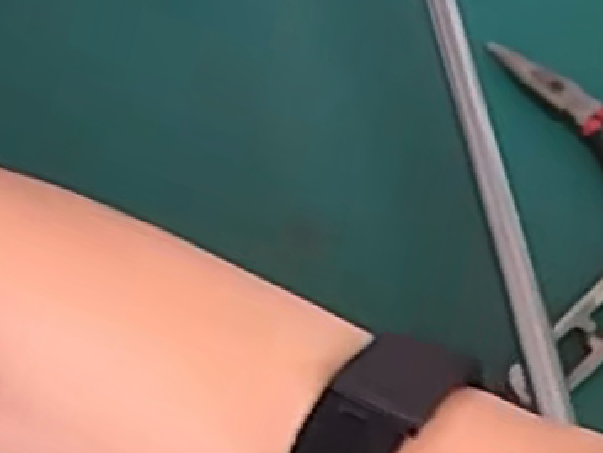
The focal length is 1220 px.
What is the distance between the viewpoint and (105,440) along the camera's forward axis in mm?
269

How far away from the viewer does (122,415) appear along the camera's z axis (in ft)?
0.87

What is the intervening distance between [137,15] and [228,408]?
0.967ft

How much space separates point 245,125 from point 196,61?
0.04 m

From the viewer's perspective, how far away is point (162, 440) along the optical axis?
0.27 metres

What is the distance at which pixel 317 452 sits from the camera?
254 millimetres

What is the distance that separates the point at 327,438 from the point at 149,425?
4.1 centimetres

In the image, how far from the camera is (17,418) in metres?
0.28

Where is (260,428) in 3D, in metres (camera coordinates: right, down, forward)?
(-0.009, 0.043, 0.259)

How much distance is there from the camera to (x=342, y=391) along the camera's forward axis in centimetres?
25.4

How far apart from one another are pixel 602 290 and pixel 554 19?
0.919 feet

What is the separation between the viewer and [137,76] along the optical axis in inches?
20.05

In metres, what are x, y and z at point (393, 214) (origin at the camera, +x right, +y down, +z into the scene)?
(0.037, -0.005, 0.490)

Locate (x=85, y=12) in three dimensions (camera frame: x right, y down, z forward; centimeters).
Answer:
(-9.2, -9.1, 51.7)

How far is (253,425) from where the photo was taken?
25.9 centimetres

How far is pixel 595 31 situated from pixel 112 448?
490mm

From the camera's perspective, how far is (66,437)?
0.28 metres
